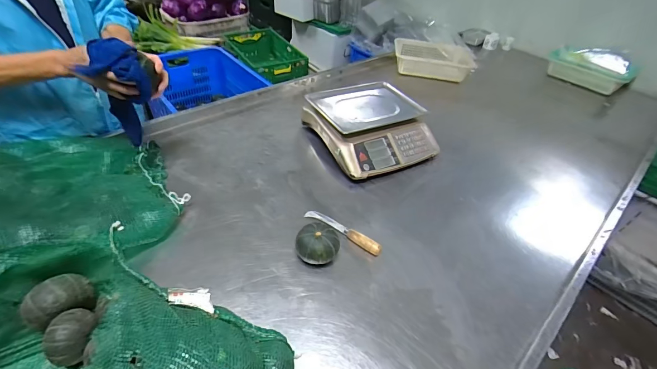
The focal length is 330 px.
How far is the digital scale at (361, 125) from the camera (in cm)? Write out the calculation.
Edge pixels: (322, 141), (427, 111)
Physical size across the line of sight ≈ 35.2 cm
Apparent size = √((427 − 322)² + (141 − 111)²) = 109 px
Distance = focal length × physical size / apparent size = 330 × 35.2 / 109 = 106.6 cm
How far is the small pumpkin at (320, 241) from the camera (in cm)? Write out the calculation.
Edge pixels: (294, 243), (340, 243)
Physical size across the line of sight ≈ 9.9 cm
Apparent size = 340 − 294 = 46 px
Distance = focal length × physical size / apparent size = 330 × 9.9 / 46 = 71.0 cm
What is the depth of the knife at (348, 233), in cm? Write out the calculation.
Edge pixels: (307, 211), (380, 251)
Physical size across the line of sight ≈ 19.9 cm
Apparent size = √((380 − 307)² + (251 − 211)²) = 83 px
Distance = focal length × physical size / apparent size = 330 × 19.9 / 83 = 79.1 cm
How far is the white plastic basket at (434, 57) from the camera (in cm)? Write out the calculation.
Edge pixels: (395, 54), (476, 66)
Physical size across the line of sight ≈ 39.2 cm
Apparent size = √((476 − 395)² + (66 − 54)²) = 82 px
Distance = focal length × physical size / apparent size = 330 × 39.2 / 82 = 157.8 cm
